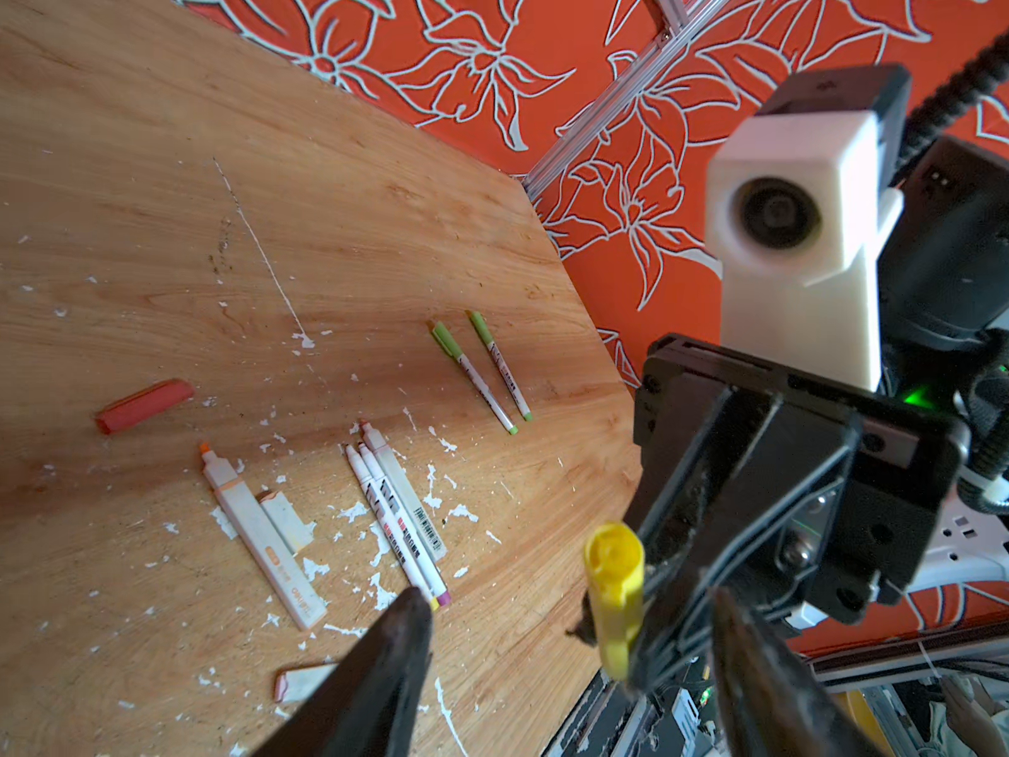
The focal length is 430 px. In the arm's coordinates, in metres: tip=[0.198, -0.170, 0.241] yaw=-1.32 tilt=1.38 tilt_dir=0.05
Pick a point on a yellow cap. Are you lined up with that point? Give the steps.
Yellow cap: pixel (614, 556)
Going straight down, the gripper lands at: (559, 610)
Offset right in the picture ≈ -0.003 m
Offset up in the picture ≈ 0.004 m
Picture right, in the arm's axes = (cos(yaw), sin(yaw)) = (cos(-1.32), sin(-1.32)) = (0.248, -0.969)
Picture up, in the arm's axes = (-sin(yaw), cos(yaw)) = (0.969, 0.248)
Move = offset right × picture right + offset up × picture up = -0.003 × (0.248, -0.969) + 0.004 × (0.969, 0.248) = (0.003, 0.004) m
Goal = tip + move = (0.198, -0.170) + (0.003, 0.004) = (0.201, -0.166) m
Length of the move = √(0.003² + 0.004²) = 0.005 m
Lined up (within 0.02 m)? 0.005 < 0.02, so yes
